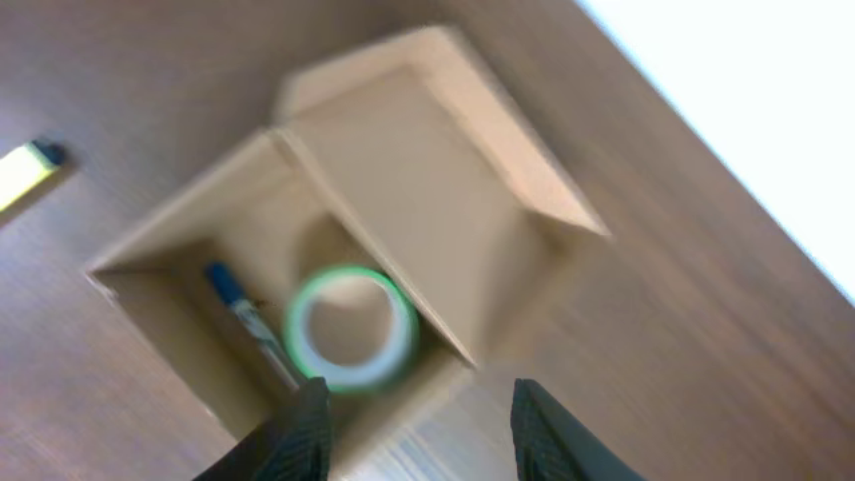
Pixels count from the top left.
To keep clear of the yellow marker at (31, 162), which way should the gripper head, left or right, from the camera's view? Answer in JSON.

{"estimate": "right"}

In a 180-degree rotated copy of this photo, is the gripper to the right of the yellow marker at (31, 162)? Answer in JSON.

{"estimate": "no"}

